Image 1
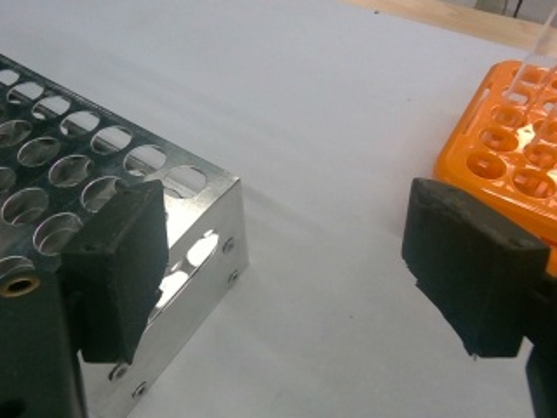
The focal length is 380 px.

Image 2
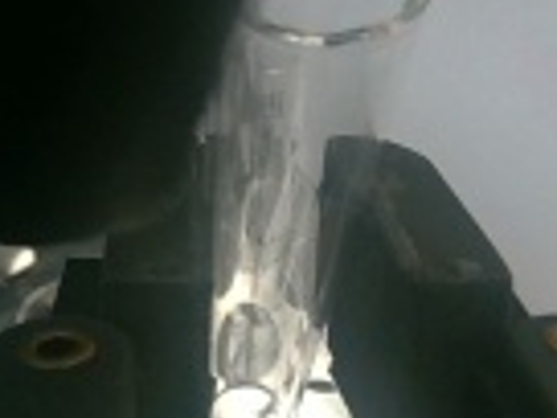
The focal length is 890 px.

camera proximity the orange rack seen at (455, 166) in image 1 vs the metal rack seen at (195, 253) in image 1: metal rack
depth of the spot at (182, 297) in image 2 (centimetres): 8
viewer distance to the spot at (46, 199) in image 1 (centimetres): 15
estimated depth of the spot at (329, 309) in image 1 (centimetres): 20
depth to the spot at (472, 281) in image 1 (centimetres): 8
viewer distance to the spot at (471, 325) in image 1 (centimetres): 8
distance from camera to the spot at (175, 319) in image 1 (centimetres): 17
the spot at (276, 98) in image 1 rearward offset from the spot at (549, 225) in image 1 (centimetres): 13
